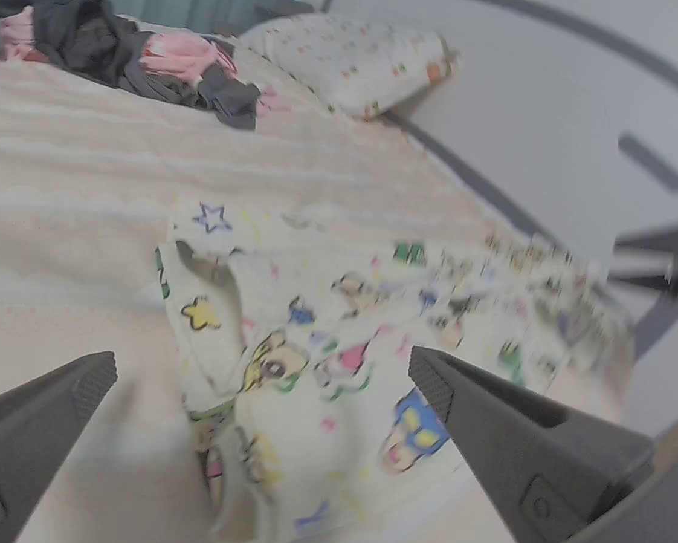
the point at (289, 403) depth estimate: 136 millimeters
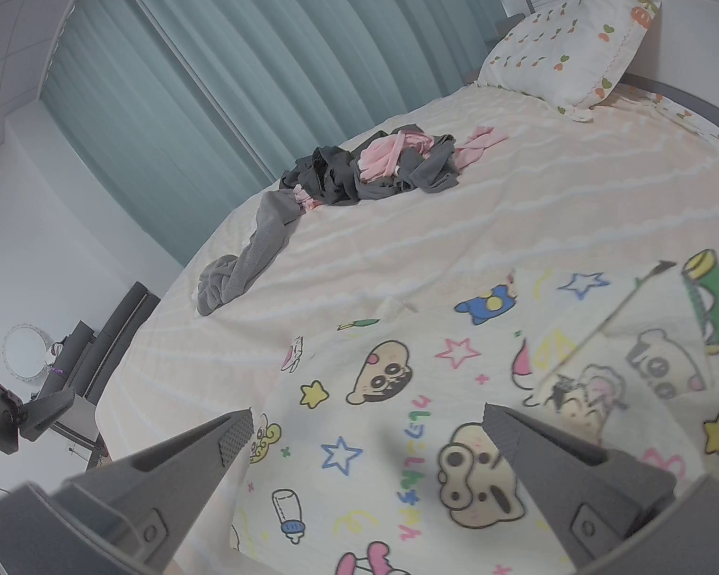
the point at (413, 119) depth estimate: 767 millimeters
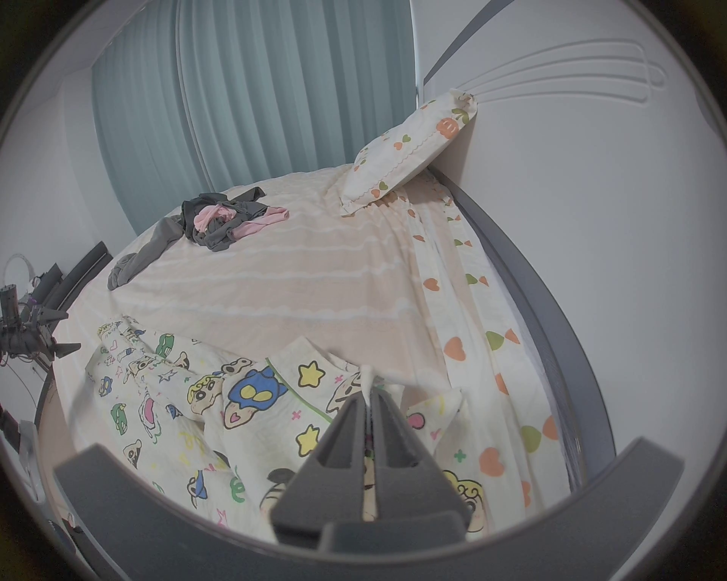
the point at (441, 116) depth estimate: 322 millimeters
